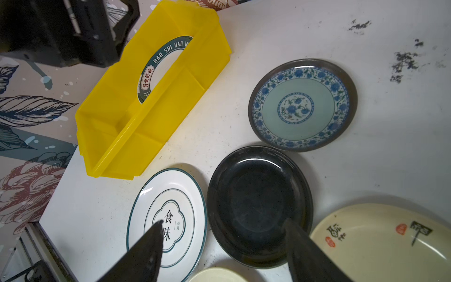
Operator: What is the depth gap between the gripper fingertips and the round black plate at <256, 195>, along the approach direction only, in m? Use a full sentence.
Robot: The axial distance from the jaws to the round black plate at <256, 195> is 0.116 m.
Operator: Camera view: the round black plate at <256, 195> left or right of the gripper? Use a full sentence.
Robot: To line up with the round black plate at <256, 195>, the gripper must shift right.
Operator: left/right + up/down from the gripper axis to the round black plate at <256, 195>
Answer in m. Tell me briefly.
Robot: Move 0.047 m to the right and 0.089 m down.
